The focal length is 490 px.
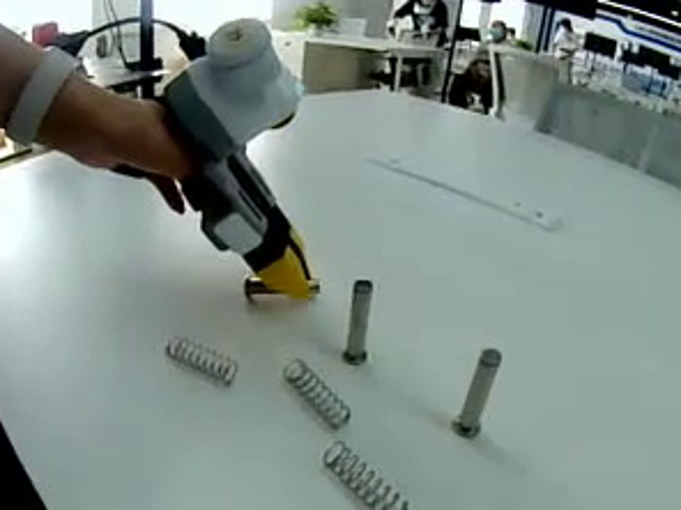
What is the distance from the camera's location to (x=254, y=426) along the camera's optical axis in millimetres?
262

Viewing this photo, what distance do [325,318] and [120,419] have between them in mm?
166

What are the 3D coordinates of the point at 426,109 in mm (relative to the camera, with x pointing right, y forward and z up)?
(207, 1165, 367)

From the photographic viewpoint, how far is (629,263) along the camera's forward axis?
512 mm

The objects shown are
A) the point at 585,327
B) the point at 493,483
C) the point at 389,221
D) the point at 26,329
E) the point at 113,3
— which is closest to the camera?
the point at 493,483

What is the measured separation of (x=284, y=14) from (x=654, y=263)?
5020mm

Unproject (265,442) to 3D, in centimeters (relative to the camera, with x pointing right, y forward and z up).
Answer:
(-4.2, 25.2, -10.2)

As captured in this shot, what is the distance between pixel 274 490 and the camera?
22.5cm

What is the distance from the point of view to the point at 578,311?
40.2 centimetres

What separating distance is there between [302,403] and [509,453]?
0.13 metres

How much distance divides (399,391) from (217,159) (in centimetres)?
18.5

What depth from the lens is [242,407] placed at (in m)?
0.28

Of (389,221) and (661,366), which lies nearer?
(661,366)

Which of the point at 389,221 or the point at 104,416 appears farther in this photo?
the point at 389,221

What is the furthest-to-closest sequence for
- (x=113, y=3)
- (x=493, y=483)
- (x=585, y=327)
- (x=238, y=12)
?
(x=238, y=12), (x=113, y=3), (x=585, y=327), (x=493, y=483)

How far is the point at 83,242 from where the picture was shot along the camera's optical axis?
44.6 centimetres

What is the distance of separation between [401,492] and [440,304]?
18.9cm

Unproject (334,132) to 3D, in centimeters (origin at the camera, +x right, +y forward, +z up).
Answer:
(-1.2, 85.9, 22.2)

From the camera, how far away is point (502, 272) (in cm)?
45.0

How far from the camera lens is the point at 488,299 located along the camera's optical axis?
1.323ft

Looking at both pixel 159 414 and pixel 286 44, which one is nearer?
pixel 159 414

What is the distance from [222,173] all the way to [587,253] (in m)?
0.42

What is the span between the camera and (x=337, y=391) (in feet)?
0.96
